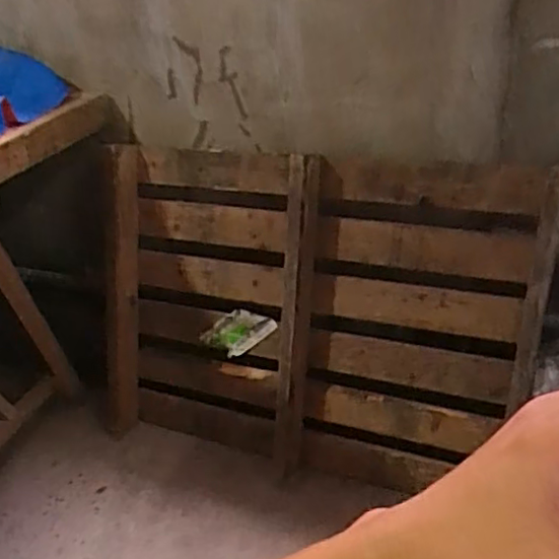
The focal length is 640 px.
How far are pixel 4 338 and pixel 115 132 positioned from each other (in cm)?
57.0

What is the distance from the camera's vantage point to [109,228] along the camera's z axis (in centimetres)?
156.6

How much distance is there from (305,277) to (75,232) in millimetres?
625

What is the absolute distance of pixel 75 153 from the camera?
1.472 m

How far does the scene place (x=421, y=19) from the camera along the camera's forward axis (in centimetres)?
117.2

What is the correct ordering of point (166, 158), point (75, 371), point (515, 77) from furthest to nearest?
1. point (75, 371)
2. point (166, 158)
3. point (515, 77)

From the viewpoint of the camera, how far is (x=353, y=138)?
144.4 cm

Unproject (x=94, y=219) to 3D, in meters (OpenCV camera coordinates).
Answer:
(-0.454, -0.147, 1.567)

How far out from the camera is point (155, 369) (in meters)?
1.586

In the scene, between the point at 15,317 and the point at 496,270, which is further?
the point at 15,317

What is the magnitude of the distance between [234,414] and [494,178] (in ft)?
2.536

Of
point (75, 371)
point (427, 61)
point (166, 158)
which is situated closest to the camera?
point (427, 61)

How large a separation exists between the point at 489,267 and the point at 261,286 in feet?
1.577

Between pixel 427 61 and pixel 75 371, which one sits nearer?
pixel 427 61

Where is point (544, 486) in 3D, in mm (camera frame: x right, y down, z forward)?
(85, 67, 207)

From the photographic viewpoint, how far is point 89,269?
5.399 ft

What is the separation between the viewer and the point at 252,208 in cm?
141.0

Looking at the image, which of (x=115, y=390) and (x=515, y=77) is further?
(x=115, y=390)

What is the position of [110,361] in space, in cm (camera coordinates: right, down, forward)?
(-44.1, 21.3, 163.2)

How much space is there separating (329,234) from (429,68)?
36.0 centimetres

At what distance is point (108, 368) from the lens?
163.2 cm

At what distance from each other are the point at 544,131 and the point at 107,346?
1088mm

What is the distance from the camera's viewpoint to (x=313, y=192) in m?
1.327
